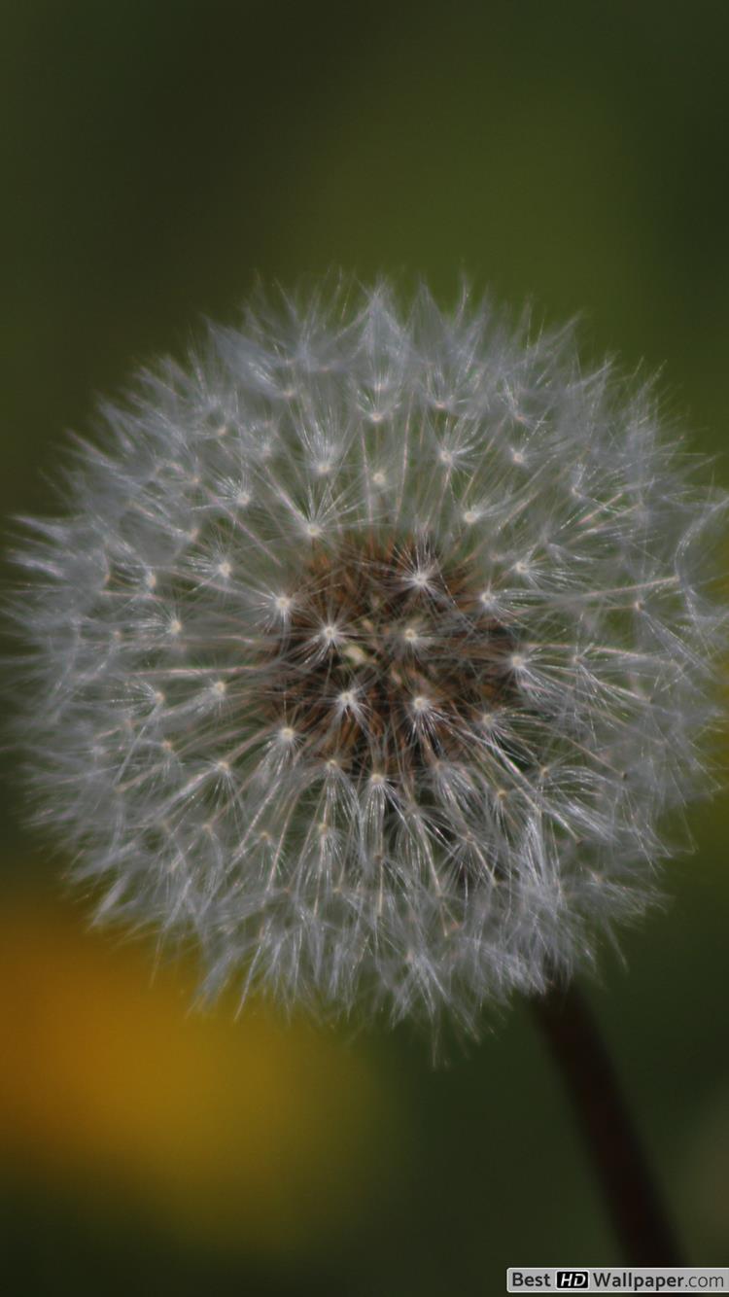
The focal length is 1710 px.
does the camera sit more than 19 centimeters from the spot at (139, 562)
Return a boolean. False
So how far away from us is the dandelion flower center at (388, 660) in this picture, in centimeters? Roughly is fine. 10 centimeters.
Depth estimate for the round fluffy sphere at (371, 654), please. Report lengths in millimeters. 99 millimeters.
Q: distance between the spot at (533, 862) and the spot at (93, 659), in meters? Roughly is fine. 0.03 meters.
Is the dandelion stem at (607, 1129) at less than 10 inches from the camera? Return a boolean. True
